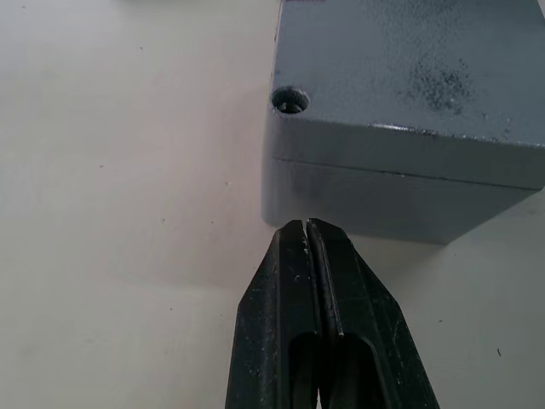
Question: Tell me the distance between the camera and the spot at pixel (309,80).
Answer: Around 3 inches

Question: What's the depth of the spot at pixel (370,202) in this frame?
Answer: Around 4 inches

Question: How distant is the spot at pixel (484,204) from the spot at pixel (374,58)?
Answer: Around 2 inches

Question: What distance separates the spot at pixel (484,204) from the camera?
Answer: Around 4 inches

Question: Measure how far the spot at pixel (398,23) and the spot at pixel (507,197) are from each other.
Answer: Around 2 inches

